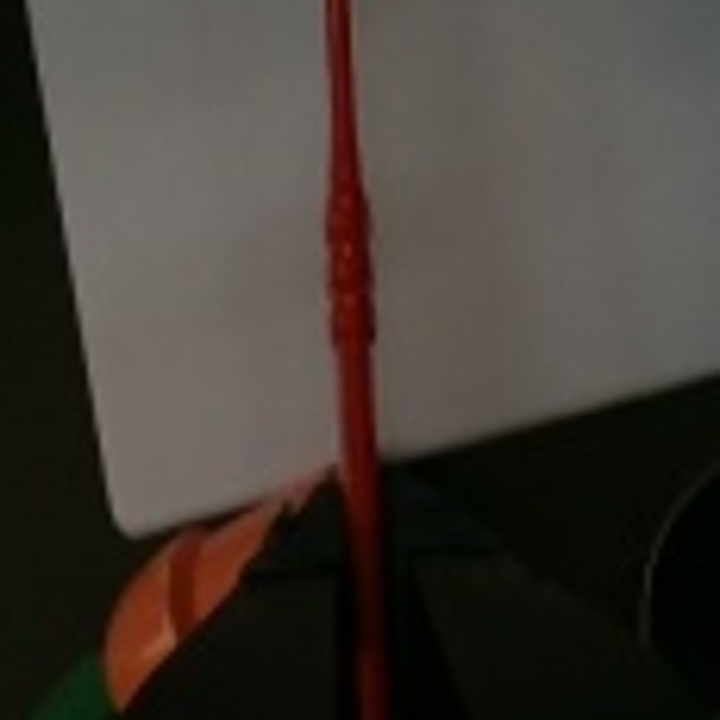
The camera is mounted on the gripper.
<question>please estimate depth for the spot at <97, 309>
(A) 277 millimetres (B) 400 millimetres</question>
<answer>A</answer>
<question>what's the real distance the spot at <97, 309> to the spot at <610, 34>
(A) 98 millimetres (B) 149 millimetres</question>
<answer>B</answer>
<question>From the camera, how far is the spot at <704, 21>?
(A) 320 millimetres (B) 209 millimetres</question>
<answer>B</answer>
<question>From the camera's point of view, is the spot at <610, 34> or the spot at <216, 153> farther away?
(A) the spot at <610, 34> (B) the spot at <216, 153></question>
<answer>B</answer>
